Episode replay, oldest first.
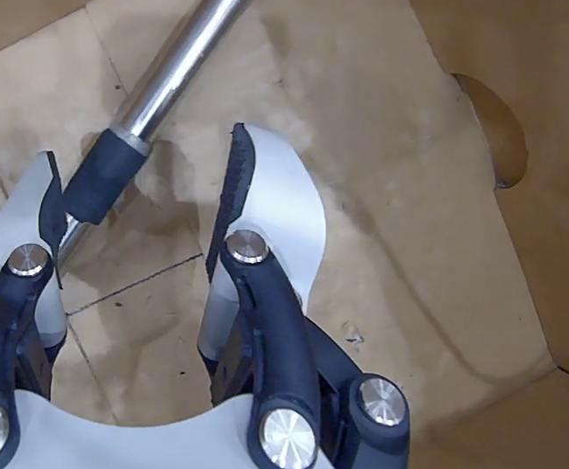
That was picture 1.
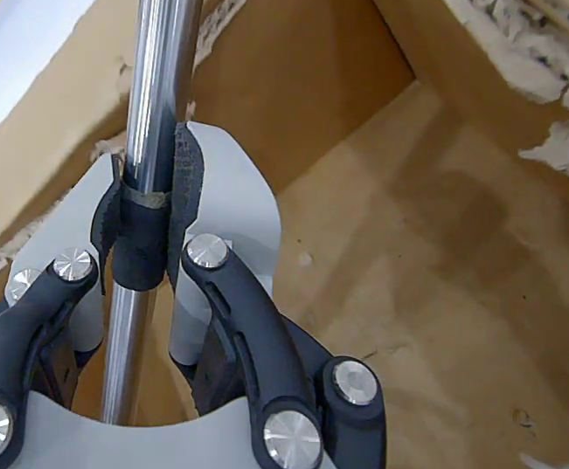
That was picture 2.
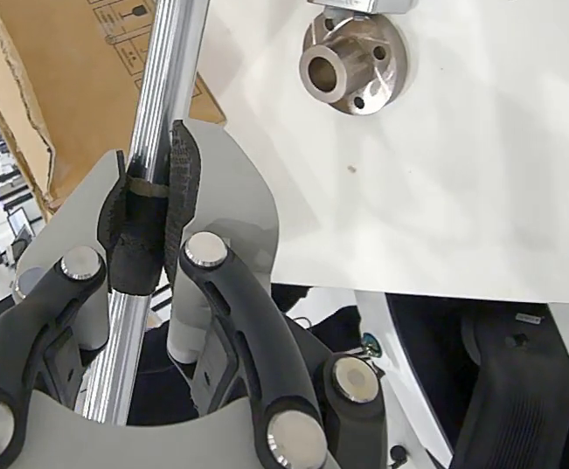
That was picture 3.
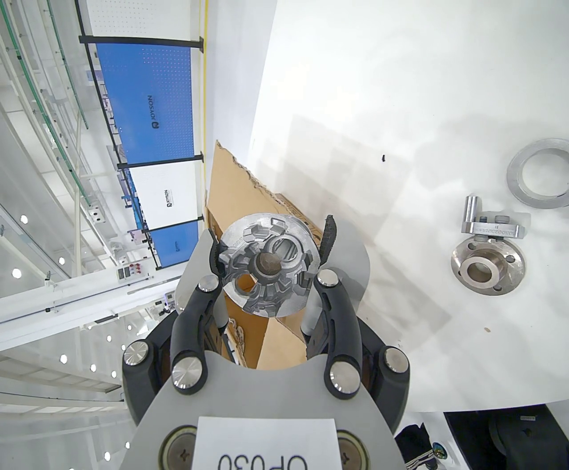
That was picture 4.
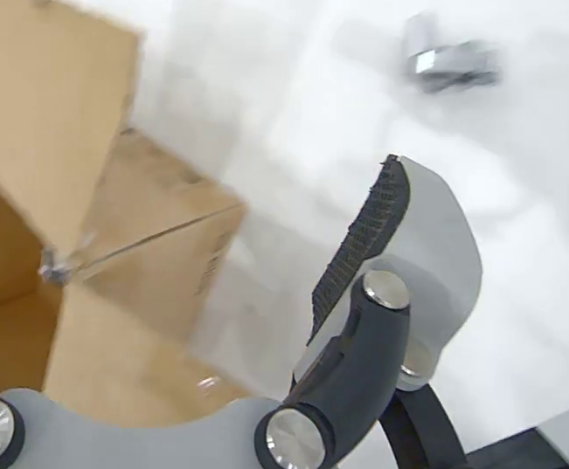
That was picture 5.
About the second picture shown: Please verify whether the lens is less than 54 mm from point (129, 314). no
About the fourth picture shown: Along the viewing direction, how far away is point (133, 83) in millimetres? roughly 2211 mm
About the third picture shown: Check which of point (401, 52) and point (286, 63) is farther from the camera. point (286, 63)
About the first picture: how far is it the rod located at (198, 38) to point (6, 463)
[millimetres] roughly 130 mm
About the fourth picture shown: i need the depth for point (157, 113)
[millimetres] roughly 2550 mm
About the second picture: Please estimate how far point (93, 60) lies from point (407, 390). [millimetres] roughly 241 mm
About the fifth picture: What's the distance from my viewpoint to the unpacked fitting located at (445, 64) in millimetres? roughly 212 mm
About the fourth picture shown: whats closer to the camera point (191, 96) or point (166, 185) point (191, 96)
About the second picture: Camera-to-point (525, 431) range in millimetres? roughly 234 mm
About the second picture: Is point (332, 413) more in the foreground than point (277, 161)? yes
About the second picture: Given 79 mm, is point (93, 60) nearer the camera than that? no
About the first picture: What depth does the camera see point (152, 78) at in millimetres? roughly 136 mm
